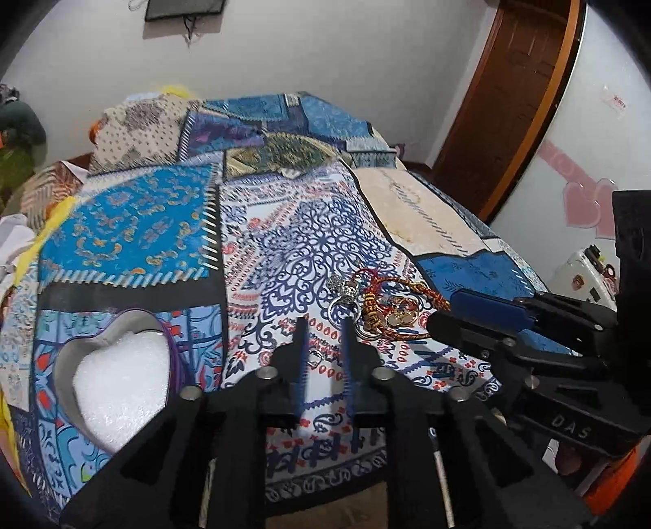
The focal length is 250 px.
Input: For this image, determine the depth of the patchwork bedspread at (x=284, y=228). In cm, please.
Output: I'd estimate 22.7 centimeters.
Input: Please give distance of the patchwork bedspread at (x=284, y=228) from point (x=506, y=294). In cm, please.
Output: Just about 23.6 centimeters.
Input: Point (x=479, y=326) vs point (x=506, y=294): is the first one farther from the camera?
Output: No
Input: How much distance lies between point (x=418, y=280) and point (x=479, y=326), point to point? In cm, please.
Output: Best guess: 8.9 centimeters.
